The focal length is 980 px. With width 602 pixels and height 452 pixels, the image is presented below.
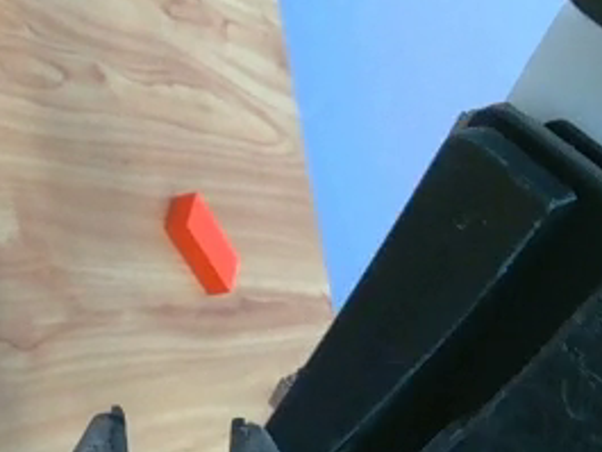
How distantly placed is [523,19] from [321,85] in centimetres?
14.9

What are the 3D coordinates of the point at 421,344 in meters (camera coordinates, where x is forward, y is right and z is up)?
(0.168, 0.020, -0.020)

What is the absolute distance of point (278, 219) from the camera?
2.052 feet

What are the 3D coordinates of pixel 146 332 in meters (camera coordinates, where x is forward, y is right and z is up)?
(0.443, -0.071, -0.049)

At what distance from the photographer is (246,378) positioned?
53.2cm

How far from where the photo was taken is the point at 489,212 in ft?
0.543

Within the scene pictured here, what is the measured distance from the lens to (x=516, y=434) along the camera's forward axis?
0.517 ft

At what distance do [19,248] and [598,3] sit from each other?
256 millimetres

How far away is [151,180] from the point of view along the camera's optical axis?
47.8 centimetres

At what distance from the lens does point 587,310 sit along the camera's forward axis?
157mm

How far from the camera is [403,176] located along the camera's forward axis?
733 mm

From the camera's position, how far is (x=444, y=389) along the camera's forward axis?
0.177 metres

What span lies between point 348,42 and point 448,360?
60.2cm

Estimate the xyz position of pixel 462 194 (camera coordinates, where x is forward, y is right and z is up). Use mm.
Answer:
(168, 26, 5)

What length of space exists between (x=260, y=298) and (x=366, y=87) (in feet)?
0.775

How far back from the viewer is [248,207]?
586mm
